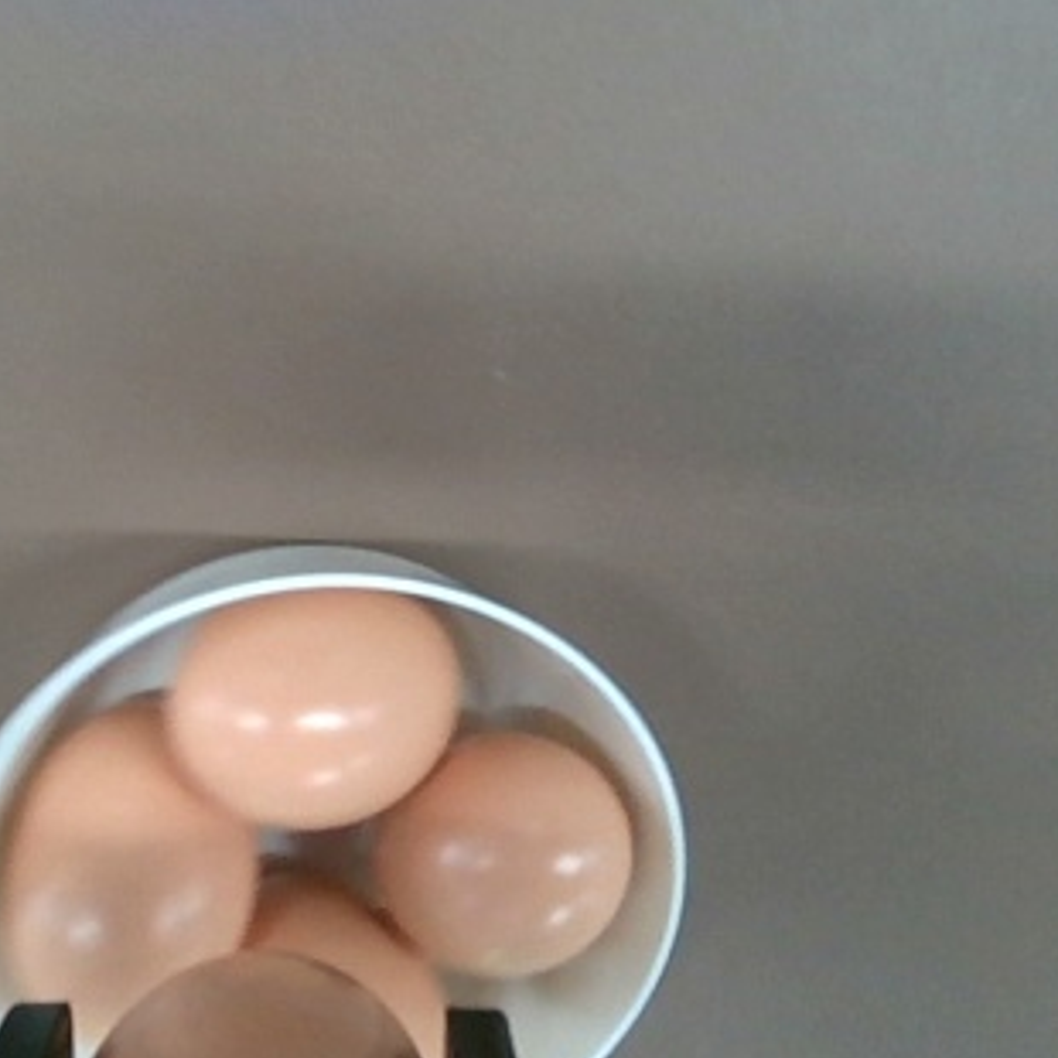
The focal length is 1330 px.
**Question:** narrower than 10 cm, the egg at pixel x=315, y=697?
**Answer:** Yes.

